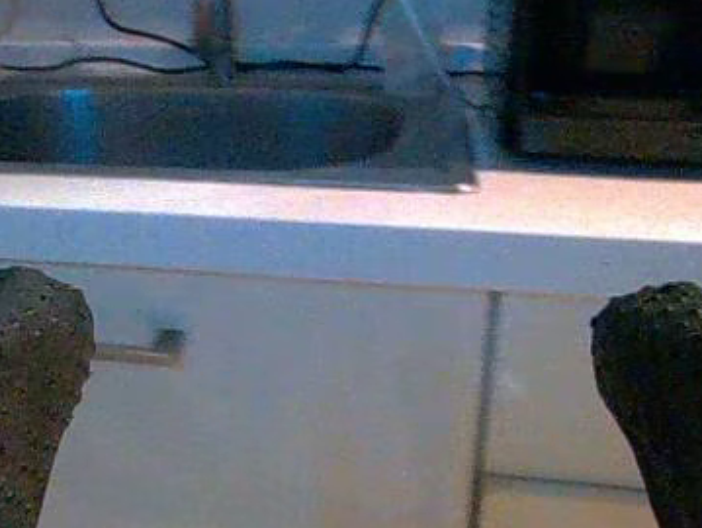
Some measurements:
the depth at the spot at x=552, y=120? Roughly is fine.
51 cm from the camera.

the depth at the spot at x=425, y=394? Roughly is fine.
45 cm from the camera.

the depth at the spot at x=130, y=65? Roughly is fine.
91 cm from the camera.

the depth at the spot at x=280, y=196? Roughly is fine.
45 cm from the camera.

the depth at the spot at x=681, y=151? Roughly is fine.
51 cm from the camera.

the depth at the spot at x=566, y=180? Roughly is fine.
50 cm from the camera.

